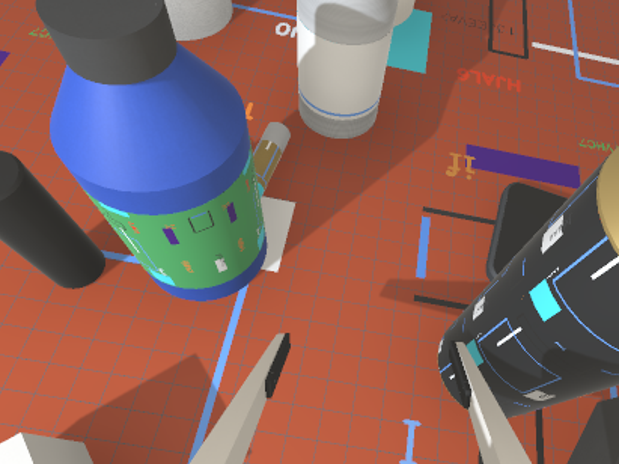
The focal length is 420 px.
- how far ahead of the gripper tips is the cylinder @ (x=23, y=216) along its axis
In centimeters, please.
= 0.8
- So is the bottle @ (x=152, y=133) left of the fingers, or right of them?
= left
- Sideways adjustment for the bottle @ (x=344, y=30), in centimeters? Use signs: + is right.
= -1.5
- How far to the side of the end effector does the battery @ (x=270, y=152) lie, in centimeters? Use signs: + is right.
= -5.8
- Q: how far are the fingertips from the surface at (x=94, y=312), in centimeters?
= 13.7
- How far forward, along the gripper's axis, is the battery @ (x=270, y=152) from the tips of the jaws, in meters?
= 0.104
